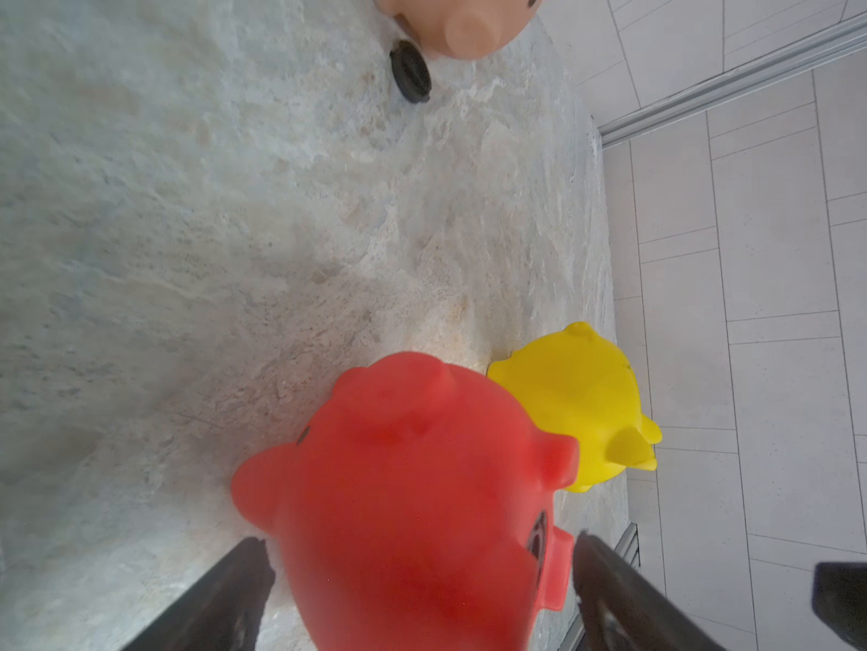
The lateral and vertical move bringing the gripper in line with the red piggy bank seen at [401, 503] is 0.006 meters to the left and 0.009 meters up.
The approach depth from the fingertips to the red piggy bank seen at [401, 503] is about 0.006 meters.
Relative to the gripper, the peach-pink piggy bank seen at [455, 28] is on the right.
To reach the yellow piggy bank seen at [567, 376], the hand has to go right.
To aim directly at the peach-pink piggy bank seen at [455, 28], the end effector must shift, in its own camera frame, up.
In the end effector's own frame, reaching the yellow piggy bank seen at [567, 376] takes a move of 0.106 meters to the right, 0.054 meters down and 0.165 meters forward.
